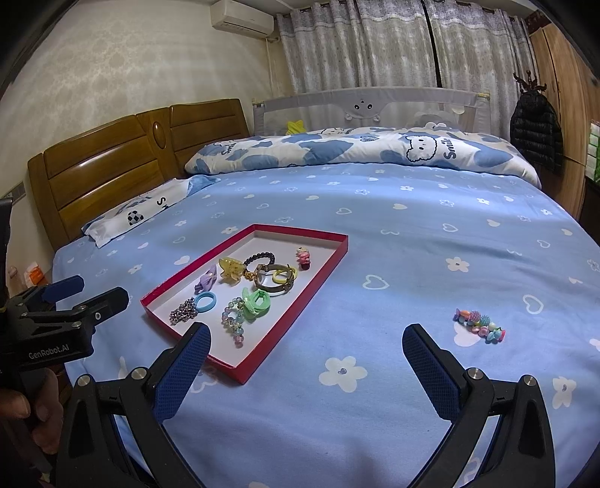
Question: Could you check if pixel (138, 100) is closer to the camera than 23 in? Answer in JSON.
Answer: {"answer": false}

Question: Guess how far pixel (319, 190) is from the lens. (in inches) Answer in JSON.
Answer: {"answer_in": 27.8}

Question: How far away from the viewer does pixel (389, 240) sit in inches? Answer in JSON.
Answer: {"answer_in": 15.6}

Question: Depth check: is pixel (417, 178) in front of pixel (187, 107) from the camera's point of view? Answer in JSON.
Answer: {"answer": true}

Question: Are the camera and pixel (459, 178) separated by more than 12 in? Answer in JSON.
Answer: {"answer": true}

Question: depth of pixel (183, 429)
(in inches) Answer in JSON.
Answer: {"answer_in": 5.7}

